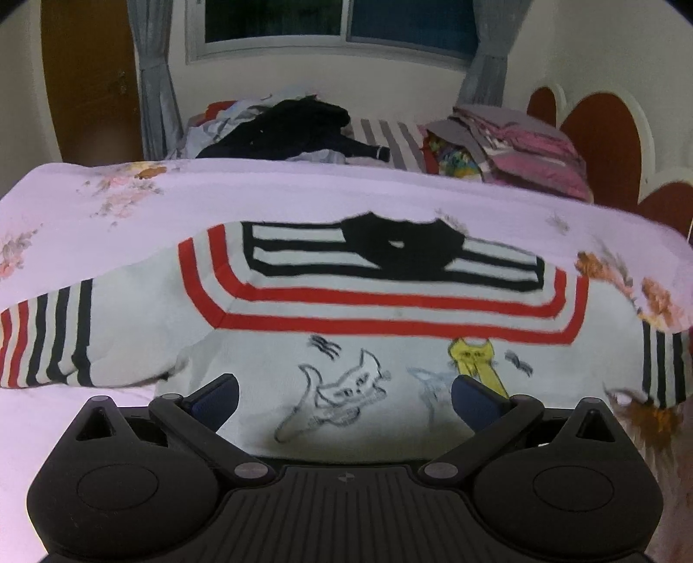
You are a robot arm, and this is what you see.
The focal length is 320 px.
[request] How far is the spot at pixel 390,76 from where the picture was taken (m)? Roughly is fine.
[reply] 1.5 m
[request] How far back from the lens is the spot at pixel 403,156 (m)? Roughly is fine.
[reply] 1.3 m
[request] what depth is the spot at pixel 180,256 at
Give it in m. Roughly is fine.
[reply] 0.3 m
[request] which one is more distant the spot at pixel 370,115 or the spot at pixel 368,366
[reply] the spot at pixel 370,115
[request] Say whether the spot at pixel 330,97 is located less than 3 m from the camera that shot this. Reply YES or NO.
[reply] YES
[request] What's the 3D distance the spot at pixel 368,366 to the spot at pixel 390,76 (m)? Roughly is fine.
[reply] 1.8 m
